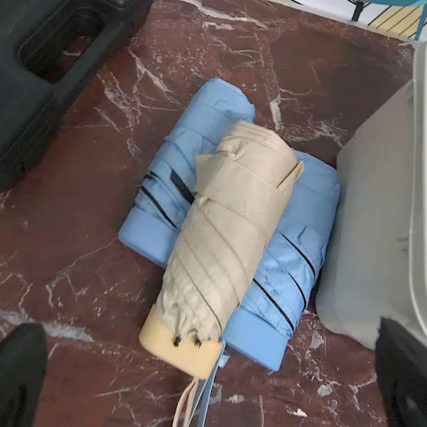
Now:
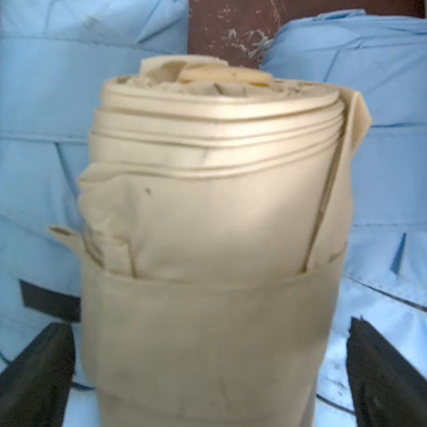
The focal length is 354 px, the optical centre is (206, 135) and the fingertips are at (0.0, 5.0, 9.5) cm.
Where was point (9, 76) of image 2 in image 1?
[193, 113]
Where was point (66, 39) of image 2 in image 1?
[220, 112]
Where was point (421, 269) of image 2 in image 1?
[308, 242]
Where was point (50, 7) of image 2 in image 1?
[216, 102]
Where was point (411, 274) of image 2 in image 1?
[304, 242]
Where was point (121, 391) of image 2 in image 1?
[215, 195]
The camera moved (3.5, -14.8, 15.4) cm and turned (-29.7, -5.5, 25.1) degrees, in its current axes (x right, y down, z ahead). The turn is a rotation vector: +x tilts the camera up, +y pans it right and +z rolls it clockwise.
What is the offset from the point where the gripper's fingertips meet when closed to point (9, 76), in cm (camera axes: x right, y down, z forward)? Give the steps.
Match in image 1: (193, 113)
Lens distortion: small
With the camera's turn undone = (193, 113) rotated by (29.7, 5.5, -25.1) degrees = (172, -88)
Parallax in y = -88 - 76 = -164 px
Pixels from centre = -88 - 135 = -223 px
Depth = (focal length · move down - pixels from centre · move ahead) / parallax = (354 · (-14.8) - (-223) · 15.4) / (-164) = (-5239.2 - (-3434.2)) / (-164) = -1805 / (-164) = 11.0 cm
Right of the camera = (x - centre x) · depth / focal length = (9 - 206) · 11.0 / 354 = -6.1 cm
Down from the camera = (y - centre y) · depth / focal length = (76 - 135) · 11.0 / 354 = -1.8 cm
From the fingertips = (right, down, depth) - fingertips = (-6.1, -1.8, 11.0) - (0.0, 5.0, 9.5) = (-6.1, -6.8, 1.5) cm
Is that point where the fingertips would close? no
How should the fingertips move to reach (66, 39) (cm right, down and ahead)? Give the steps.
Match in image 1: (220, 112)
Lens distortion: small
With the camera's turn undone = (220, 112) rotated by (29.7, 5.5, -25.1) degrees = (201, -106)
Parallax in y = -106 - 39 = -145 px
Pixels from centre = -106 - 135 = -241 px
Depth = (focal length · move down - pixels from centre · move ahead) / parallax = (354 · (-14.8) - (-241) · 15.4) / (-145) = (-5239.2 - (-3711.4)) / (-145) = -1527.8 / (-145) = 10.5 cm
Right of the camera ≈ -4.2 cm
Down from the camera ≈ -2.7 cm
From the fingertips = (right, down, depth) - fingertips = (-4.2, -2.7, 10.5) - (0.0, 5.0, 9.5) = (-4.2, -7.7, 1.0) cm
Is that point where the fingertips would close? no
